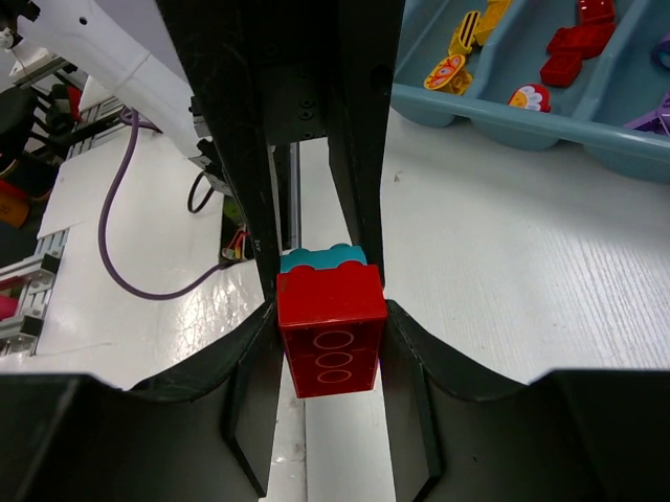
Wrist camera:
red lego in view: Yes
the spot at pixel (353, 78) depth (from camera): 12.9 centimetres
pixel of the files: No files visible
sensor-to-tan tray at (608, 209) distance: Not in the image
